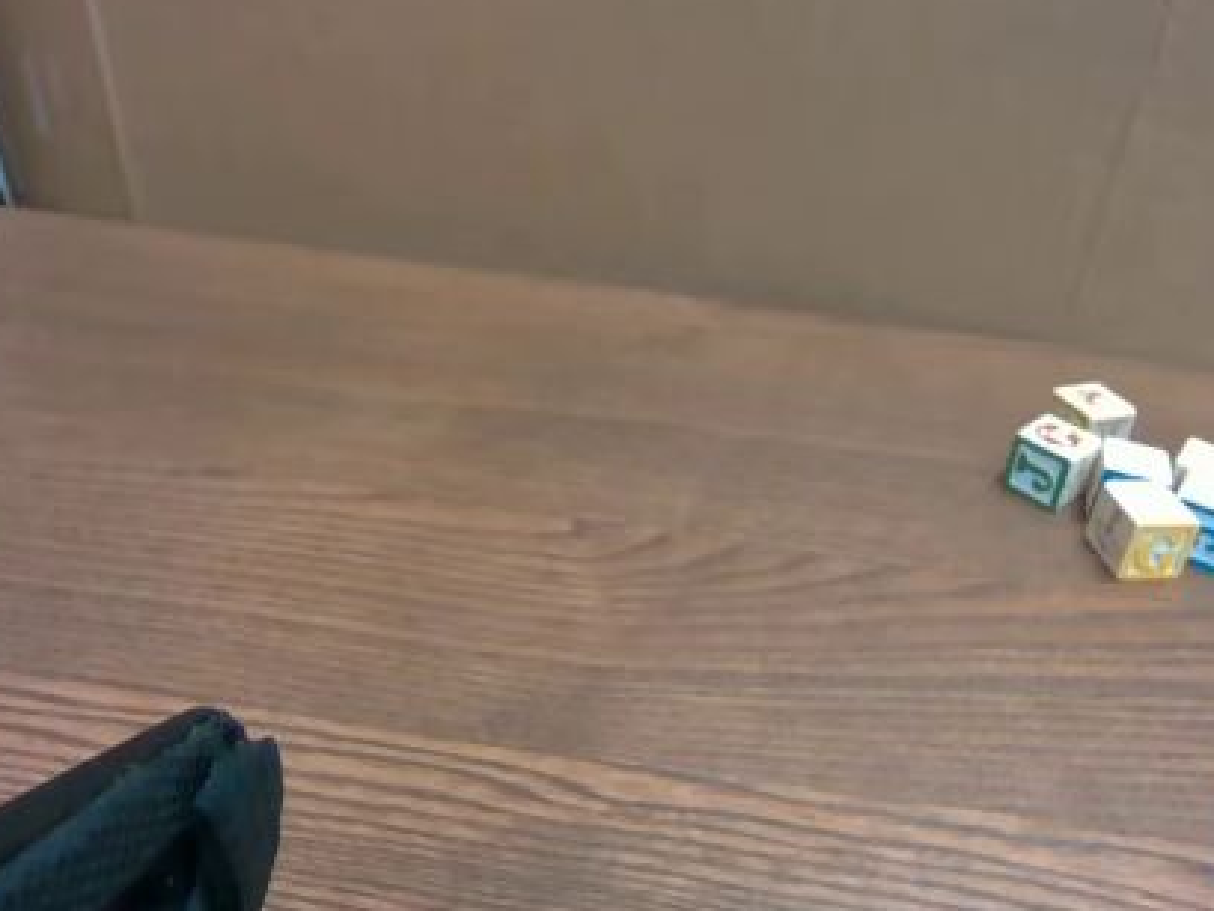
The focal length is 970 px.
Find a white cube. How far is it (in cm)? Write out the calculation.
Pixel: (1093, 406)
Edge pixels: (1056, 387), (1131, 425)
Apparent span = √((1131 - 1056)² + (425 - 387)²) = 84 px
Real span ≈ 4.0 cm
Depth = focal length · real span / apparent span = 970 · 4.0 / 84 = 46.2 cm
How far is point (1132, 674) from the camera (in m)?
0.357
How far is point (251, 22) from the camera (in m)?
0.602
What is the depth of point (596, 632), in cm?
35.0
